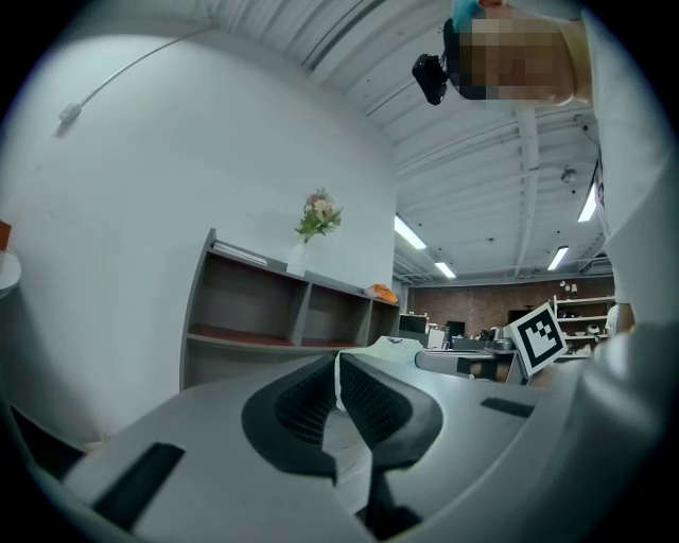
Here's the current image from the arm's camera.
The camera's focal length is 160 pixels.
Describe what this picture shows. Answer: A wide-angle view from a gripper shows its black ribbed fingers around something pale, with a grey shelf unit against a white wall, a person in white at the right, and an office-like room with a brick wall behind.
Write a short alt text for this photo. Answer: A fisheye view past black gripper fingers toward a grey shelf with a vase of flowers on top, with a person at the right.
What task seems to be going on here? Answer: Gripping a pale, thin item, possibly cloth
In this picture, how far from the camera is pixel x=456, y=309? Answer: 3.810 m
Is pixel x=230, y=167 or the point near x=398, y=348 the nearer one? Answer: The point near x=398, y=348
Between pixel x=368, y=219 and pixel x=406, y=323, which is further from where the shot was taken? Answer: Pixel x=406, y=323
